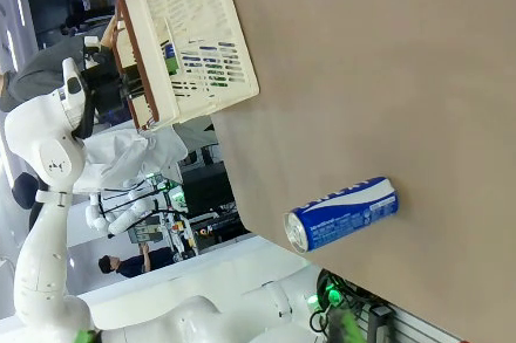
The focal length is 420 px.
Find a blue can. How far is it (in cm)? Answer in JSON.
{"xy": [347, 211], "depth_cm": 46.2}
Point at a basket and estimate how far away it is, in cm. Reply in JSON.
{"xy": [178, 27], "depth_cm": 70.2}
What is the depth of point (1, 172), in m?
4.296
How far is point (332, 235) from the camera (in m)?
0.462
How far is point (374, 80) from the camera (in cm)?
44.4
